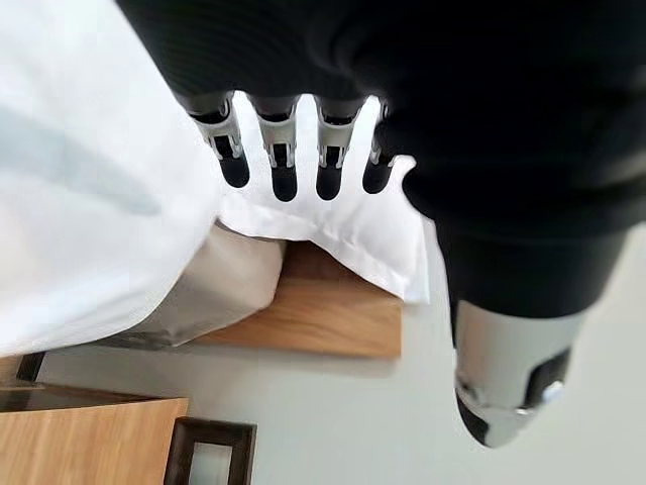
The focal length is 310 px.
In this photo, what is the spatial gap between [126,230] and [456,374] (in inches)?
6.57

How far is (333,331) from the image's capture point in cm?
54.2

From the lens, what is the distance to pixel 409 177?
0.062 m

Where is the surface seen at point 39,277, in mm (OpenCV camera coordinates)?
(-128, 8, 139)

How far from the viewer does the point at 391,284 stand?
1.680 feet

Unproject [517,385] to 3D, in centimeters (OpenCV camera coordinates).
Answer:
(4.3, 2.9, 7.3)

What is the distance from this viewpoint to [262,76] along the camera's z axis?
6.8cm

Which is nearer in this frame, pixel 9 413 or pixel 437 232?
pixel 437 232

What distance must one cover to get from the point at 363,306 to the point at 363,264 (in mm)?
100

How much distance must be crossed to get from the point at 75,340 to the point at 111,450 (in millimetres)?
287

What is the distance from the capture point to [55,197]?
13.8 centimetres

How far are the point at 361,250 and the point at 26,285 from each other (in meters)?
0.378

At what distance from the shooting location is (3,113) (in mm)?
127

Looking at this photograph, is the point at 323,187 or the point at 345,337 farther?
the point at 345,337

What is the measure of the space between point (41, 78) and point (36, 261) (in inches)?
3.15

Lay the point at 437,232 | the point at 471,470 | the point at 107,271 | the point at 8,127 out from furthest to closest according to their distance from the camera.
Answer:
the point at 471,470
the point at 107,271
the point at 8,127
the point at 437,232

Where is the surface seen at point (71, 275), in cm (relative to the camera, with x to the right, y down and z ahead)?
(-12.2, 0.7, 15.0)

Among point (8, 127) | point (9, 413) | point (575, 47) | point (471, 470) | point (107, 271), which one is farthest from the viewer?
point (471, 470)

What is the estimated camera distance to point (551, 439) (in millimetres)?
522

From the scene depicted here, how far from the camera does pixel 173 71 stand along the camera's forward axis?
0.071 m

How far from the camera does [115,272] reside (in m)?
0.165

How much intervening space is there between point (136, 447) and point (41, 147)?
1.391ft

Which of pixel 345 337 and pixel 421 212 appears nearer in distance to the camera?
pixel 421 212
